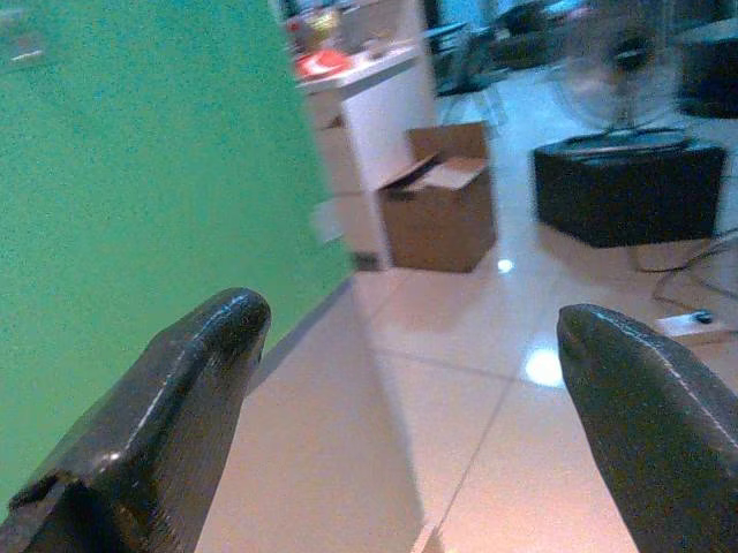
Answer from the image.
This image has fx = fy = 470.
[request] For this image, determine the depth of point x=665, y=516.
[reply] The distance from the camera to point x=665, y=516 is 0.068 metres.
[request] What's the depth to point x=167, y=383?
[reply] Seen from the camera, point x=167, y=383 lies at a depth of 0.067 metres.
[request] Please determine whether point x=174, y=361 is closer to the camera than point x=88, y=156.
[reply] yep
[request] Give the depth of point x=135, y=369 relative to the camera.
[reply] Relative to the camera, point x=135, y=369 sits at a depth of 0.070 metres.
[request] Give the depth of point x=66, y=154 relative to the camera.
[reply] Looking through the camera, point x=66, y=154 is about 0.302 metres away.
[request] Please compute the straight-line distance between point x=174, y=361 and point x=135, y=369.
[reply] Measured in 3D, the distance from point x=174, y=361 to point x=135, y=369 is 0.006 metres.
